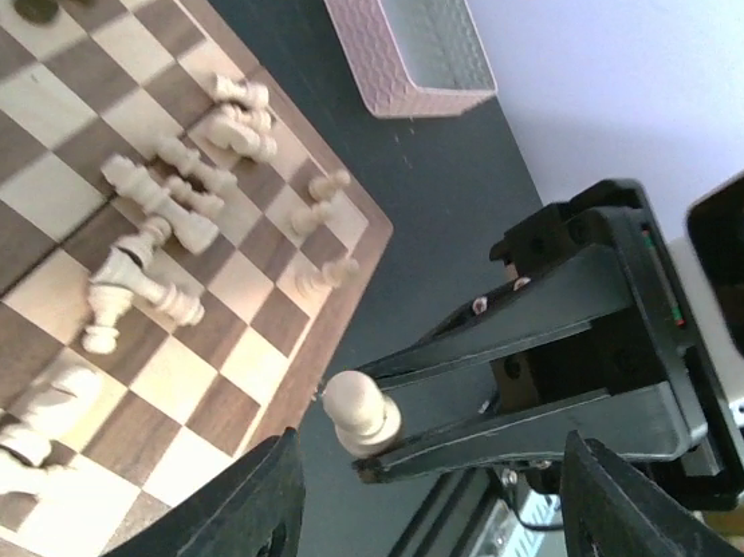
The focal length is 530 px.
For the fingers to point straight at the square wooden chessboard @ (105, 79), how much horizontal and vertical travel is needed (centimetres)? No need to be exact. Left 16 cm and up 5 cm
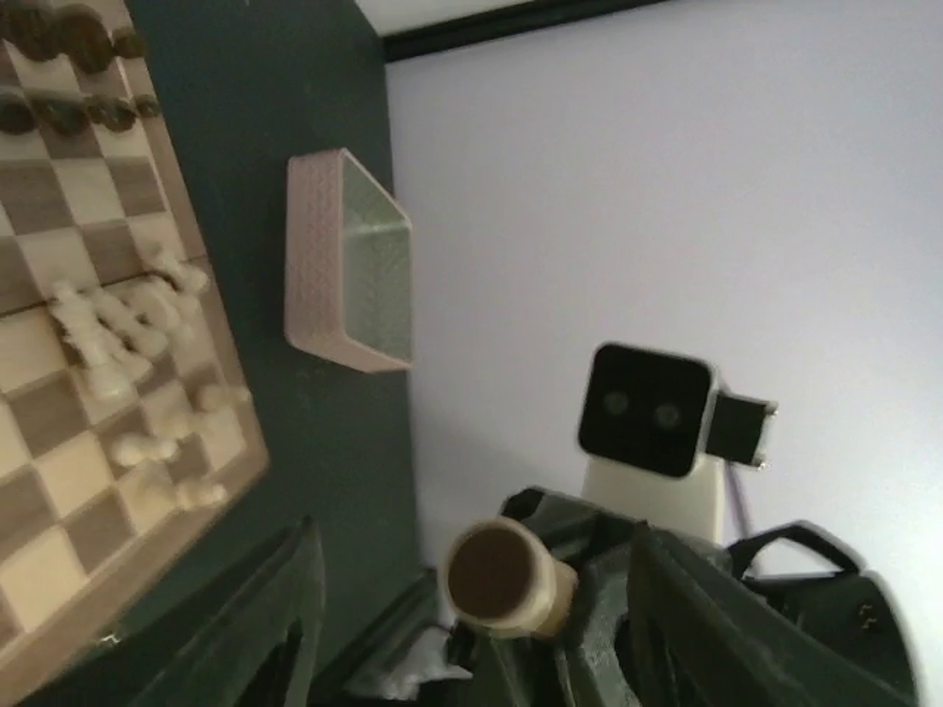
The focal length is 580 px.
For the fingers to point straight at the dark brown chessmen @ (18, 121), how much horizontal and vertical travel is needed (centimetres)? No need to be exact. Left 19 cm and up 6 cm
